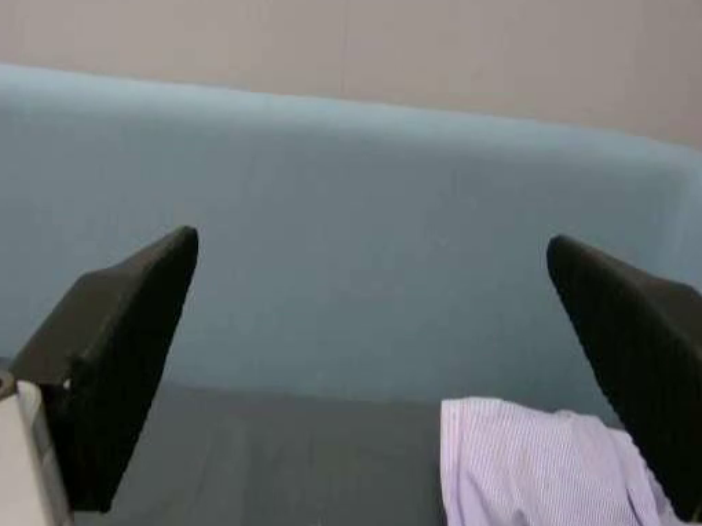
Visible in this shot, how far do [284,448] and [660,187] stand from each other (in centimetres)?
68.7

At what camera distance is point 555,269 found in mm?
130

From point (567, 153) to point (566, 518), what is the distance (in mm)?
475

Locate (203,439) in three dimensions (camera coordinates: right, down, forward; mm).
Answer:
(-202, 181, 606)

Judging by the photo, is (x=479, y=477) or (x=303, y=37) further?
(x=303, y=37)

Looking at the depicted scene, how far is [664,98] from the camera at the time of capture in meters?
0.862

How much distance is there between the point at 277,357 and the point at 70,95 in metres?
0.462

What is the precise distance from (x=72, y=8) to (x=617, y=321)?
0.926 metres

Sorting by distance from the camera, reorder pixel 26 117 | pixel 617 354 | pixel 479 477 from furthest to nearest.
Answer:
pixel 26 117
pixel 479 477
pixel 617 354

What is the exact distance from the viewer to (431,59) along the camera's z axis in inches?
32.14

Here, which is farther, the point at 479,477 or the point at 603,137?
the point at 603,137

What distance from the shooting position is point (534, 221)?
755mm

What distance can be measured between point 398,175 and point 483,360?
292 millimetres

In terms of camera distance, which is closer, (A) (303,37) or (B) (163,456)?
(B) (163,456)

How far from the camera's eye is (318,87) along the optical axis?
0.815 m

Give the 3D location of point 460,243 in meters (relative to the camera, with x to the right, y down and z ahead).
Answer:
(0.183, -0.025, 0.755)

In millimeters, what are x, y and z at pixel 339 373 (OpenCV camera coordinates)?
(-21, 146, 792)

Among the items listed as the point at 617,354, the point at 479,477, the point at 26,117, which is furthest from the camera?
the point at 26,117

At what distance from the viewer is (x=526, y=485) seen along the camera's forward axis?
452 millimetres

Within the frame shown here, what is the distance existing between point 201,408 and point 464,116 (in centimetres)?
55.5

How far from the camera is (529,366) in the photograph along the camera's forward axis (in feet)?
2.650

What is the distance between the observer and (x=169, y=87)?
720 millimetres

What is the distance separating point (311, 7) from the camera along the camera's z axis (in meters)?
0.784
